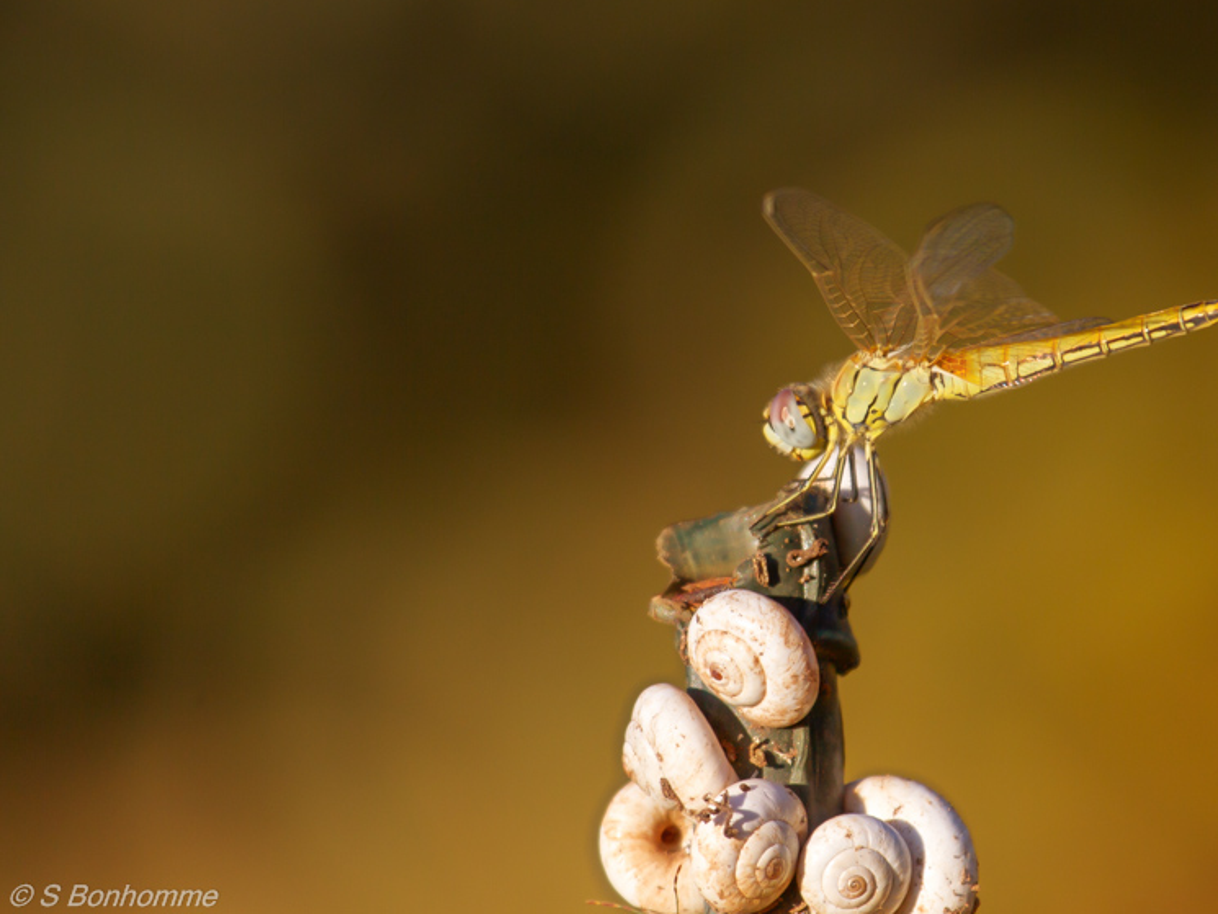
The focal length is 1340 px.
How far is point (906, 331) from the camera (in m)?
0.116
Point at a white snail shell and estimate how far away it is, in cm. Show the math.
Position in the image: (754, 658)
Opposite edges: (707, 602), (805, 715)
Size in pixels = sqrt((805 - 707)^2 + (715 - 602)^2) = 150 px
Real size: about 1.1 cm
Distance = focal length * real size / size in pixels = 1340 * 1.1 / 150 = 9.8 cm
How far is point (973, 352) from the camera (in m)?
0.116
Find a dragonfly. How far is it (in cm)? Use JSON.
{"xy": [924, 340], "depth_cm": 11.4}
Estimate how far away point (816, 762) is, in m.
0.099
